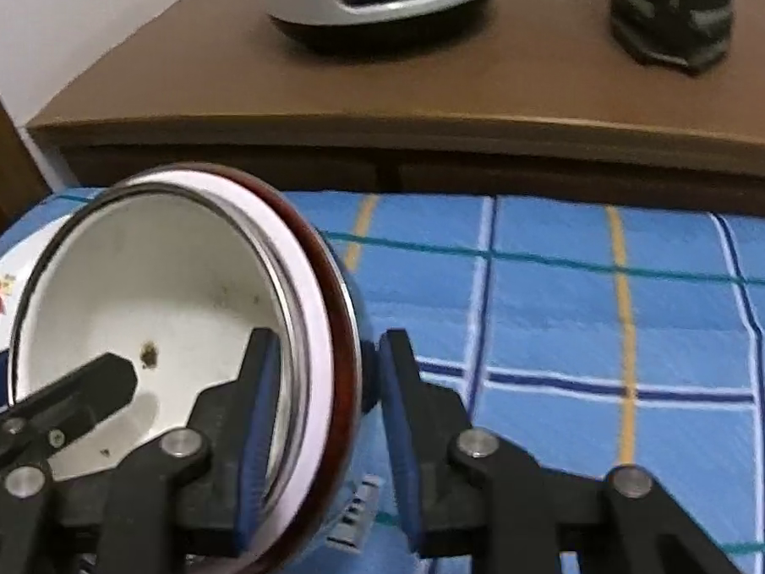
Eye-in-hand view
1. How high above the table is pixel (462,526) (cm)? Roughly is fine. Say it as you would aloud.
fifteen centimetres
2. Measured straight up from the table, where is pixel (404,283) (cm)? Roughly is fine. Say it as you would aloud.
zero centimetres
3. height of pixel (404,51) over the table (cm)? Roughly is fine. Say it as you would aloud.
four centimetres
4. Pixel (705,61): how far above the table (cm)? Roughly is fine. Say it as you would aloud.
five centimetres
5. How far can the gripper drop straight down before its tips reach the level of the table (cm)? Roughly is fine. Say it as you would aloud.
eleven centimetres
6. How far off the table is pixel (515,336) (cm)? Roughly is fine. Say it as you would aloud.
zero centimetres
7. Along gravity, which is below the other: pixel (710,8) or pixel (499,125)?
pixel (499,125)
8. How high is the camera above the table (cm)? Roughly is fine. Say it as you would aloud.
twenty-three centimetres
